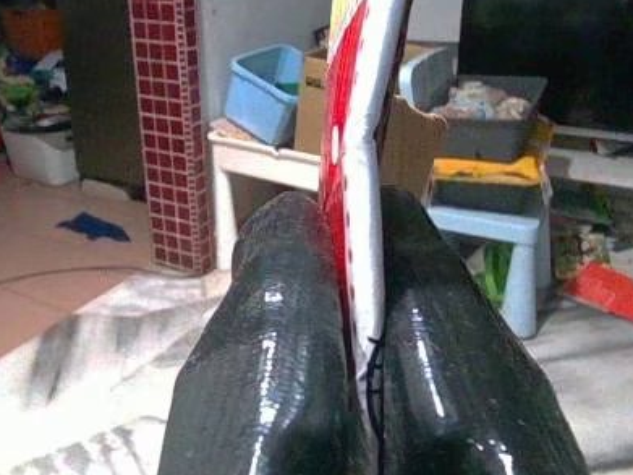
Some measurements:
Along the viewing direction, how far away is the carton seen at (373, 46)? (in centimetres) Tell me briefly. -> Estimated at 6.5 cm.
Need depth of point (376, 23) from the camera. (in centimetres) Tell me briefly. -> About 6.4 cm from the camera.
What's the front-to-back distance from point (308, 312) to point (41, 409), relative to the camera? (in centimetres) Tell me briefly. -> About 124.6 cm further away.
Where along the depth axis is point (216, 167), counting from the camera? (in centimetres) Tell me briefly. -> Depth: 171.2 cm.
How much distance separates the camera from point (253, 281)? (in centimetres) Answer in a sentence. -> I'd say 6.8 cm.
